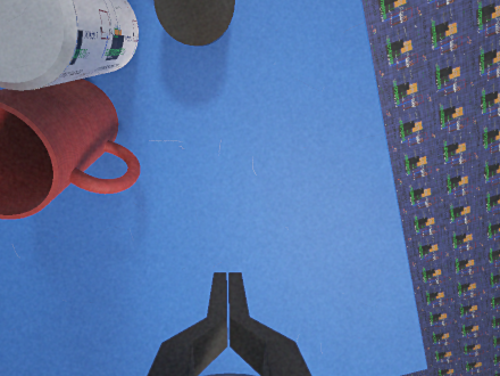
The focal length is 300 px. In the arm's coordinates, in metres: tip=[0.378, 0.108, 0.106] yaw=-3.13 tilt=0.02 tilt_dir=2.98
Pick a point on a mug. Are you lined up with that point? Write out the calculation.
Mug: pixel (12, 154)
Going straight down, the gripper lands at: (224, 169)
Error right in the image ≈ -0.163 m
Error up in the image ≈ 0.036 m
Image right, in the arm's axes = (cos(yaw), sin(yaw)) = (cos(-3.13), sin(-3.13)) = (-1.000, -0.012)
Image up, in the arm's axes = (-sin(yaw), cos(yaw)) = (0.012, -1.000)
Move = error right * image right + error up * image up = -0.163 * (-1.000, -0.012) + 0.036 * (0.012, -1.000) = (0.163, -0.034) m
Target = tip + move = (0.378, 0.108) + (0.163, -0.034) = (0.541, 0.074) m
Length of the move = sqrt(0.163^2 + (-0.034)^2) = 0.167 m
Lined up (within 0.02 m)? 0.167 >= 0.02, so no
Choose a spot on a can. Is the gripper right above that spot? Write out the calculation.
Can: pixel (23, 10)
Going straight down, the gripper lands at: (224, 169)
Error right in the image ≈ -0.088 m
Error up in the image ≈ 0.125 m
Image right, in the arm's axes = (cos(yaw), sin(yaw)) = (cos(-3.13), sin(-3.13)) = (-1.000, -0.012)
Image up, in the arm's axes = (-sin(yaw), cos(yaw)) = (0.012, -1.000)
Move = error right * image right + error up * image up = -0.088 * (-1.000, -0.012) + 0.125 * (0.012, -1.000) = (0.089, -0.124) m
Target = tip + move = (0.378, 0.108) + (0.089, -0.124) = (0.467, -0.016) m
Length of the move = sqrt(0.089^2 + (-0.124)^2) = 0.153 m
Lined up (within 0.02 m)? 0.153 >= 0.02, so no
